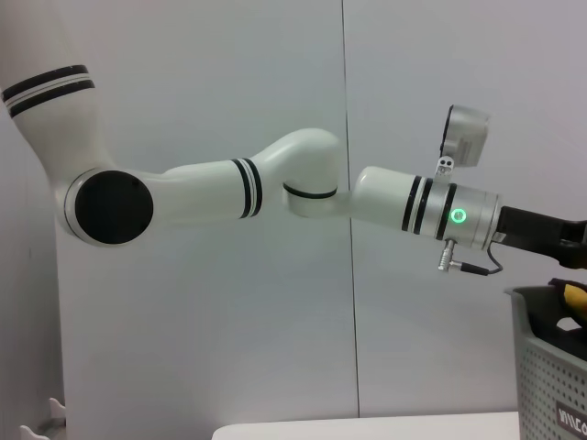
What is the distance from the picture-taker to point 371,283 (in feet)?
2.519

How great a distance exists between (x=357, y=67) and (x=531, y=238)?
0.355m

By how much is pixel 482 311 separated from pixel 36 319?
2.214 m

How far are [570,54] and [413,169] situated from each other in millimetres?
274

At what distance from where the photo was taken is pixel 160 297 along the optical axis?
0.745m

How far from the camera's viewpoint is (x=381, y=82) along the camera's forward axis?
2.493 feet

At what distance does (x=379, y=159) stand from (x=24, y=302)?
2.109 meters

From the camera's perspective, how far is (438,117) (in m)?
0.769

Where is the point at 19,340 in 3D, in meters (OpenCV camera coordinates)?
(-1.174, 0.500, 2.353)

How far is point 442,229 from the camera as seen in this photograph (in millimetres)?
530

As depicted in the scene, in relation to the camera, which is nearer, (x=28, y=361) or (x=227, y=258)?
(x=227, y=258)

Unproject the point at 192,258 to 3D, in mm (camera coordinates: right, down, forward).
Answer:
(-144, 49, 745)

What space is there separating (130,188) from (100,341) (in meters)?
0.368

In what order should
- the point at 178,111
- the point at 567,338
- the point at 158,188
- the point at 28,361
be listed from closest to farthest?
the point at 158,188 → the point at 567,338 → the point at 178,111 → the point at 28,361

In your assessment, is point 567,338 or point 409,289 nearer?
point 567,338

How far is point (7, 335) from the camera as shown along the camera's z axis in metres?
2.276

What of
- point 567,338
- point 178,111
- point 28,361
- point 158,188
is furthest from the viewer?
point 28,361

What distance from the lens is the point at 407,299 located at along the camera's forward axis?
0.772 meters

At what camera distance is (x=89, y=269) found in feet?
2.414

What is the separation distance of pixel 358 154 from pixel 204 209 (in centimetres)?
32.8

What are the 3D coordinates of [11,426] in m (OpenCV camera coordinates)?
(-1.174, 0.838, 2.279)

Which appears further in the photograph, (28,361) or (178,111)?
(28,361)

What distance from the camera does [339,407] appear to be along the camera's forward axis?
769mm
